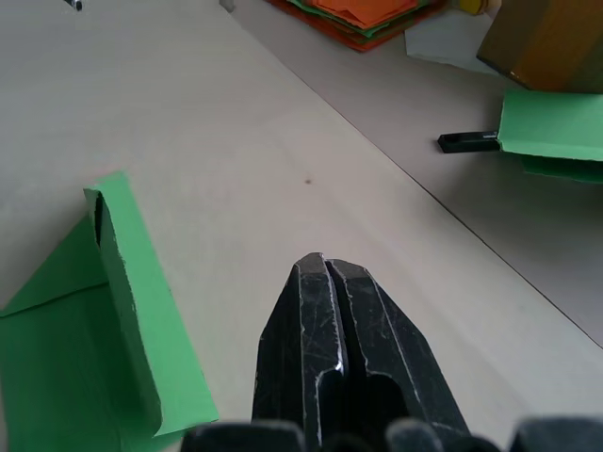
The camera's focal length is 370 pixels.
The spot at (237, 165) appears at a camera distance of nine inches.
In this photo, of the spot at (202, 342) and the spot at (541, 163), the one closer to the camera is the spot at (202, 342).
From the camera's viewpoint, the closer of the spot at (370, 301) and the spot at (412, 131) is the spot at (370, 301).
